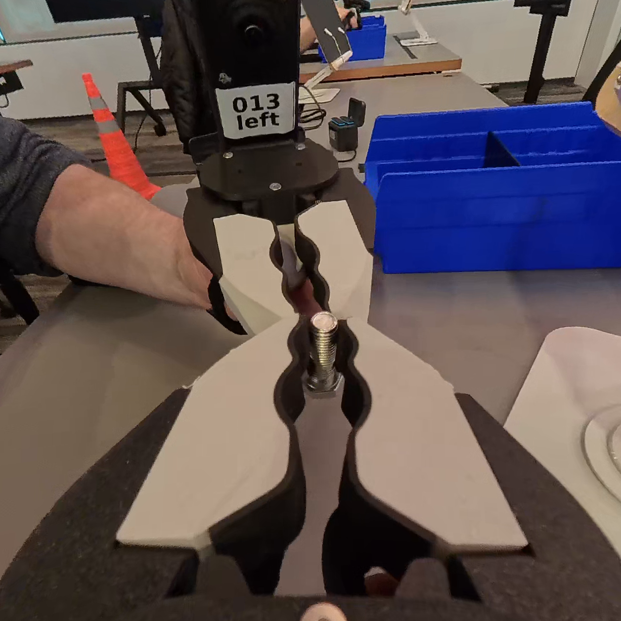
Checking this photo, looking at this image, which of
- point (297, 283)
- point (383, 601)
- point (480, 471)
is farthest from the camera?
point (297, 283)

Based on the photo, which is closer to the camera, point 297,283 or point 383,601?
point 383,601

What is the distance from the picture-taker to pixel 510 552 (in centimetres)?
5.7

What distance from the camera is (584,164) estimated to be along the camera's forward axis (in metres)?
0.321

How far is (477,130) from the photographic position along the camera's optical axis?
50.4 cm

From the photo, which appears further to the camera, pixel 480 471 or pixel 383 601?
pixel 480 471

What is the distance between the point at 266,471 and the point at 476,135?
0.535 meters

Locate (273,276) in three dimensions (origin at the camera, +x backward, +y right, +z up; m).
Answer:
(-0.167, -0.015, 0.012)

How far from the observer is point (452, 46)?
14.590 feet

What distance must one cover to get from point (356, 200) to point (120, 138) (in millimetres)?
2914

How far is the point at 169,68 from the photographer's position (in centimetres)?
202.3

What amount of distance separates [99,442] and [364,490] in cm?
25.7

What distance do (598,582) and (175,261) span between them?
0.314 metres

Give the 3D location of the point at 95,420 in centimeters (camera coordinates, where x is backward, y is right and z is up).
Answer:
(-28.2, -15.4, -8.1)

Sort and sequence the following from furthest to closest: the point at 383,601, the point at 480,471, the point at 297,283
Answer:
1. the point at 297,283
2. the point at 480,471
3. the point at 383,601

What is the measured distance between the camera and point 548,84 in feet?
14.923

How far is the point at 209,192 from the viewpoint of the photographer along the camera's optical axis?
0.689ft

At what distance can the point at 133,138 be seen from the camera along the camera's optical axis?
164.21 inches

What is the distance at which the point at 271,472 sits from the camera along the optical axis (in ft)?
0.232

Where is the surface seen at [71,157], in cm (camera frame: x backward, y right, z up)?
(-38.4, -21.6, 13.3)

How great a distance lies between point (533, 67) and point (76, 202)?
6.065ft

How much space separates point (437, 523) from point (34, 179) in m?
0.424
